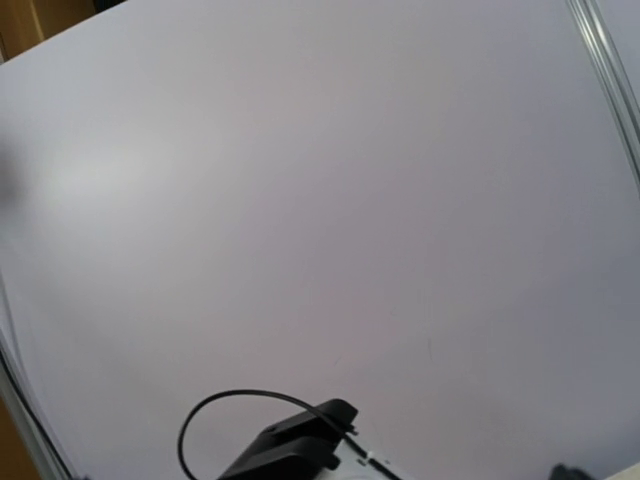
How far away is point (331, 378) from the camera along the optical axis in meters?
0.724

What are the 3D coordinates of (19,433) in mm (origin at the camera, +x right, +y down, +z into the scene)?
(-468, 306, 713)

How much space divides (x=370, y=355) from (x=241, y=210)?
27.7 centimetres

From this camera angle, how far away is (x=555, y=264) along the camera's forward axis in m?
0.720

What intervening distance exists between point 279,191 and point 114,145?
0.250m

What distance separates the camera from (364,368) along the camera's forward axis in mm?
724

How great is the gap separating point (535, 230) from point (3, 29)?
4.355 ft

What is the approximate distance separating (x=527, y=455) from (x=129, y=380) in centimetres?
62.4

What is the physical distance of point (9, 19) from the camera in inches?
45.23

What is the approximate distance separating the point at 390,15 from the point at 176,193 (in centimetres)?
40.1

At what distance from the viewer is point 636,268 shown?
72.3 cm

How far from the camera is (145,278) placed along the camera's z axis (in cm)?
71.3

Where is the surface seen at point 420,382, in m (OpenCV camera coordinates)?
(0.155, 0.208, 0.726)

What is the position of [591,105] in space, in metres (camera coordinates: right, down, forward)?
(0.422, -0.206, 0.709)

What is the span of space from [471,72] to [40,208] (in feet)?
2.188

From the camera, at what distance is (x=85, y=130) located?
0.702 m

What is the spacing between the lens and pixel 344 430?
418 millimetres

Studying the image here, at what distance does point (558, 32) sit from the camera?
70.3 cm
